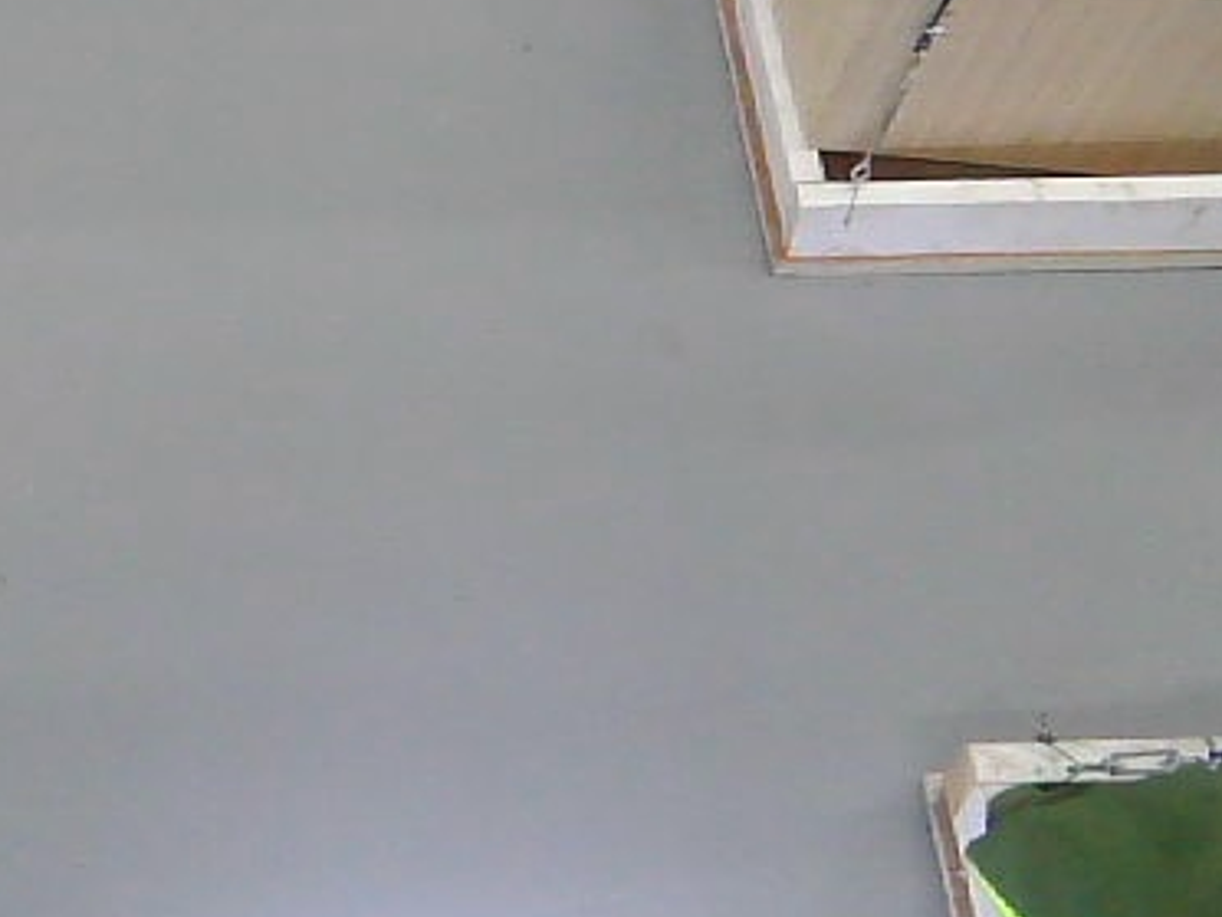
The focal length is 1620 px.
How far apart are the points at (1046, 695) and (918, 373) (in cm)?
32.9
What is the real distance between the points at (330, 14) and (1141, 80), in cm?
88.3
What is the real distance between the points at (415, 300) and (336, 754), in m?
0.469
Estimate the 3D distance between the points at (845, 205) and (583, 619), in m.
0.487
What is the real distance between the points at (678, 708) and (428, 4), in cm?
89.0
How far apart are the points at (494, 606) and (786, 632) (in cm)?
25.3
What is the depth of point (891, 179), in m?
1.666
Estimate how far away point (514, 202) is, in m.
1.700
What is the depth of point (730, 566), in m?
1.417
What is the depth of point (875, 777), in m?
1.316
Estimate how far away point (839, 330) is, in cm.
157.9
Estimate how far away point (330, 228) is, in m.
1.696
